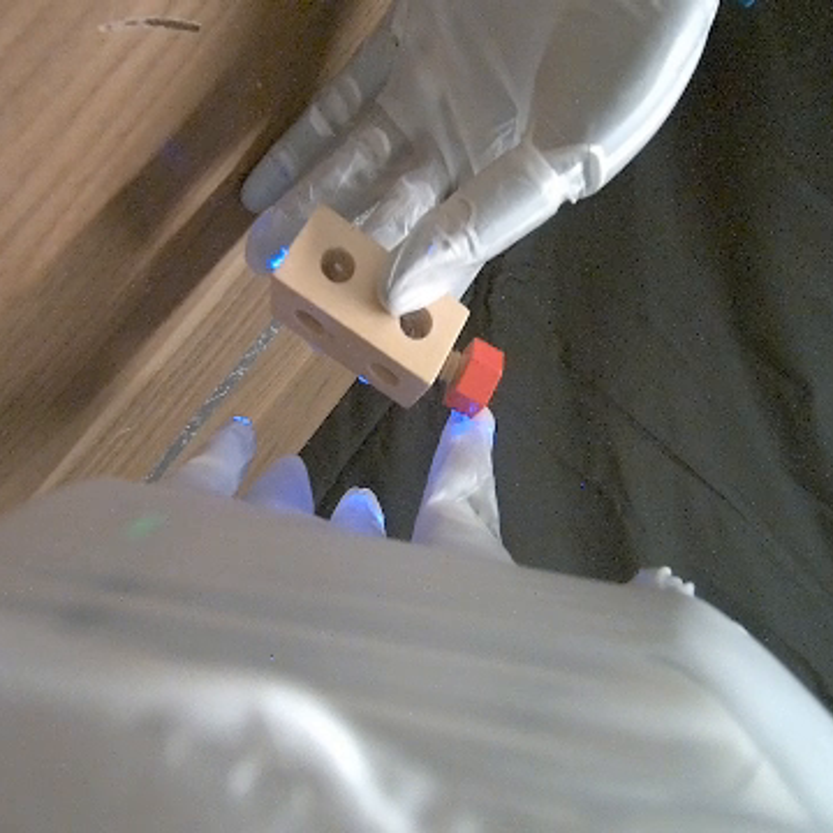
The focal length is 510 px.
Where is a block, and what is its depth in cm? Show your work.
Pixel: (369, 301)
Opposite edges: (289, 254), (442, 366)
Size in pixels = √((442 − 289)² + (366 − 254)²) = 190 px
True size ≈ 6.0 cm
Distance from the camera = focal length × true size ÷ size in pixels = 510 × 6.0 ÷ 190 = 16.1 cm
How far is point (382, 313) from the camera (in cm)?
16.9
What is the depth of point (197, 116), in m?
0.199
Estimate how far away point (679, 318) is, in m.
0.652
